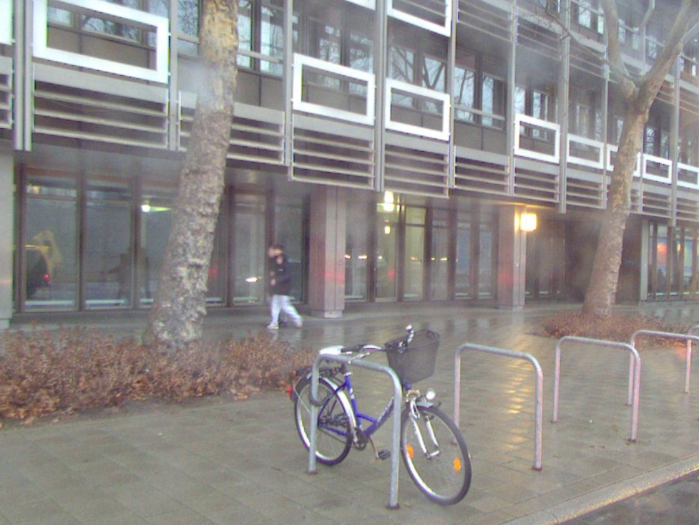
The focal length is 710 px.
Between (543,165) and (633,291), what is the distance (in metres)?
9.11

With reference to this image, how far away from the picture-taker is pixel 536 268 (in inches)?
1075

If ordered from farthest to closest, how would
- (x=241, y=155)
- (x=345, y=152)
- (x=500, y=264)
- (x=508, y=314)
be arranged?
1. (x=500, y=264)
2. (x=508, y=314)
3. (x=345, y=152)
4. (x=241, y=155)

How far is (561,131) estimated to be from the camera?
817 inches

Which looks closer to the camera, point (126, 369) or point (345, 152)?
point (126, 369)

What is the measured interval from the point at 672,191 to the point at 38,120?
2165 centimetres

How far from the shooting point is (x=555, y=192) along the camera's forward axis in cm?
2086

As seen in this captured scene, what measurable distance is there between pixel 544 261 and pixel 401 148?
1417 cm

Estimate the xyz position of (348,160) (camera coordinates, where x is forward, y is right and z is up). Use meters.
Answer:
(16.75, -0.02, 2.31)

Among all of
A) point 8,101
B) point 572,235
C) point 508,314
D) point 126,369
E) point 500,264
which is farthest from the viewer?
point 572,235

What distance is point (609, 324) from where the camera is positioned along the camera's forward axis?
14.0m

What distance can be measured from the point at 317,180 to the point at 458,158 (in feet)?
19.2

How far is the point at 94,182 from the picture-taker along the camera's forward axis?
16.4 m

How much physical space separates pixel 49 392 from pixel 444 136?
40.9 ft

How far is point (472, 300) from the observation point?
78.5 feet

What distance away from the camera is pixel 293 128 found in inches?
621

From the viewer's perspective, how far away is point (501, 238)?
22208mm

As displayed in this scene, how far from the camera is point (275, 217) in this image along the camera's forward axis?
2360 centimetres

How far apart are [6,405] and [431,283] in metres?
17.8

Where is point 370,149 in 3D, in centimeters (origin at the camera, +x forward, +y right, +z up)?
(1591, 49, 242)

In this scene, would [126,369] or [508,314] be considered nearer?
[126,369]

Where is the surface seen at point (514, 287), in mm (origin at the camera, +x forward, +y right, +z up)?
(21855, 5141, -741)
